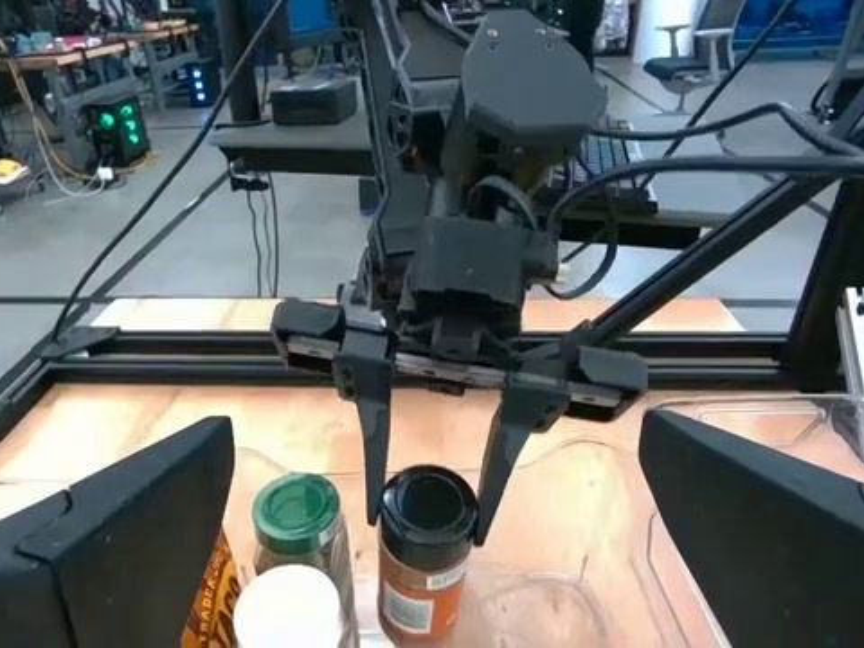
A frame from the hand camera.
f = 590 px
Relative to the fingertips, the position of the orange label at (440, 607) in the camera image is lower.
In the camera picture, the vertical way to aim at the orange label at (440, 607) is down.
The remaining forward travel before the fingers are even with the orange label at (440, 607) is 12.2 centimeters.
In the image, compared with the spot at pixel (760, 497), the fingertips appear higher.
